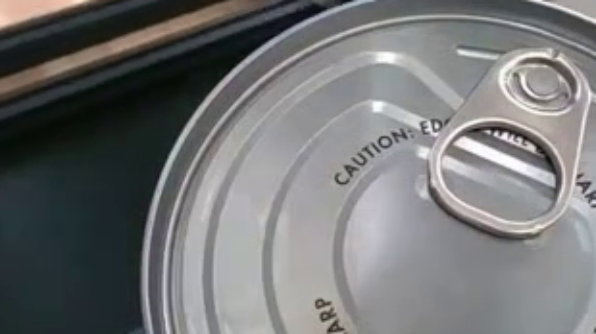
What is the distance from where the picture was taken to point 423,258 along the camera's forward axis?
82 millimetres

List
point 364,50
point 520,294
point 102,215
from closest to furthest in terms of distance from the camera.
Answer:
point 520,294 < point 364,50 < point 102,215

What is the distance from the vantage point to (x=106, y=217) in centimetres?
36.7

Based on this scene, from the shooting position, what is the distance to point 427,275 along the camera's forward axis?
81mm

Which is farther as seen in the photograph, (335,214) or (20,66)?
(20,66)

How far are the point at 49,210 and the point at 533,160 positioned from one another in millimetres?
330

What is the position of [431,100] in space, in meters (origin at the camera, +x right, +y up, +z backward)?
(0.020, 0.010, -0.094)

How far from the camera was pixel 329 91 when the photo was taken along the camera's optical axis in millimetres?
96

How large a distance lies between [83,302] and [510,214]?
0.292 metres

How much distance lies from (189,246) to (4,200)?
321 millimetres

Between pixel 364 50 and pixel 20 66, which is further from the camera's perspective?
pixel 20 66

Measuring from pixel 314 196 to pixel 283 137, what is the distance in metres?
0.010

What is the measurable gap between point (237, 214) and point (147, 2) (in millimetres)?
404

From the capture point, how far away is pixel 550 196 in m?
0.083

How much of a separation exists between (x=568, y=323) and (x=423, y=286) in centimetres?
2.0

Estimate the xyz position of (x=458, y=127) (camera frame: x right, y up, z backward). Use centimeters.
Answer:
(2.3, 0.6, -8.9)

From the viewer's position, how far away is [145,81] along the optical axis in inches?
17.06

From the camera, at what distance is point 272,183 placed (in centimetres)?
9.0

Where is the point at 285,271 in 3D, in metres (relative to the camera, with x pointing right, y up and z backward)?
(-0.001, -0.014, -0.084)

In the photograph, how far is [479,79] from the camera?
9.3 cm

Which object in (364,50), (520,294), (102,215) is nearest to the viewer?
(520,294)

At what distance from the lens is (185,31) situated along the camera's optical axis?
45.6 cm

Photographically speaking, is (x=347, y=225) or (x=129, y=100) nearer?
(x=347, y=225)
